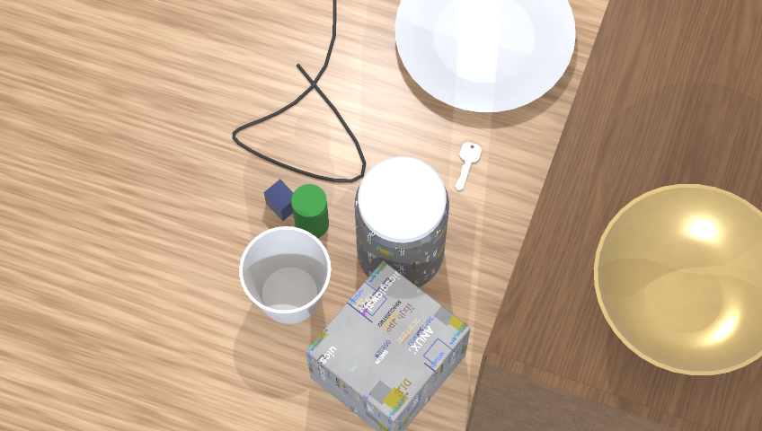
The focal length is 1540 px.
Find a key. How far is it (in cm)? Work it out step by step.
Position in the image: (468, 159)
Opposite edges: (461, 189), (472, 144)
Apparent size = sqrt((472 - 461)^2 + (189 - 144)^2) = 46 px
Actual size: about 4.9 cm
Depth = focal length * actual size / apparent size = 1540 * 4.9 / 46 = 164.0 cm
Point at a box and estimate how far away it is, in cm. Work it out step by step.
Position in the image: (387, 350)
Opposite edges: (344, 403), (431, 297)
Apparent size = sqrt((431 - 344)^2 + (403 - 297)^2) = 137 px
Actual size: about 13.2 cm
Depth = focal length * actual size / apparent size = 1540 * 13.2 / 137 = 148.4 cm
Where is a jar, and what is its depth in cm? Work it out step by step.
Position in the image: (402, 218)
Opposite edges: (394, 268), (407, 156)
Apparent size = sqrt((407 - 394)^2 + (268 - 156)^2) = 113 px
Actual size: about 10.8 cm
Depth = focal length * actual size / apparent size = 1540 * 10.8 / 113 = 147.2 cm
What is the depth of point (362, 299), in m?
1.384
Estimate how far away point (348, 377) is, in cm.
135.9
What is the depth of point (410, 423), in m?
1.442
